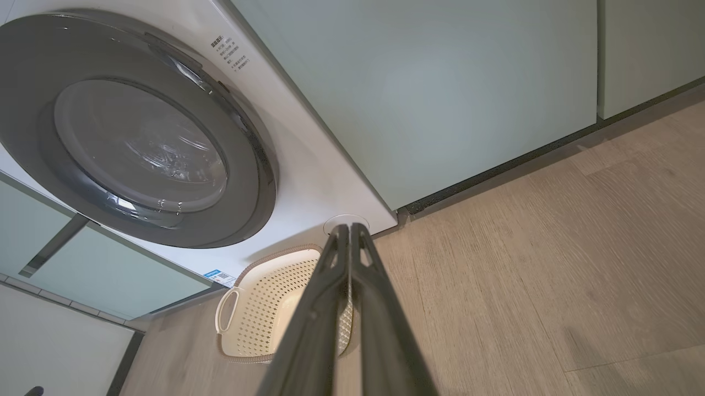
<question>How far from the basket seen at (265, 307) is the door seen at (259, 165)? Tell me briefly.</question>
<answer>I'd say 42.0 centimetres.</answer>
<question>How far from pixel (354, 199) is pixel (426, 26)? Tell me briefly.</question>
<answer>I'd say 33.2 centimetres.</answer>
<question>How far from pixel (330, 98) is pixel (143, 322)? Tell me briefly.</question>
<answer>I'd say 130.0 centimetres.</answer>
<question>How far from pixel (79, 308) is pixel (251, 114)? Tell me briefly.</question>
<answer>I'd say 114.0 centimetres.</answer>
